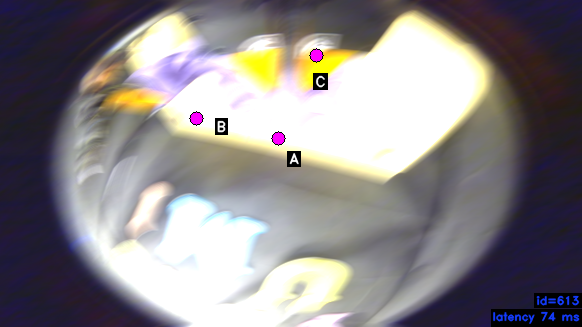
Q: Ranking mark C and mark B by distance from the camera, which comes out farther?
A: Mark B.
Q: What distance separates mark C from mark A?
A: Roughly 53.5 cm.
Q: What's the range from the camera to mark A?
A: Roughly 60.0 cm.
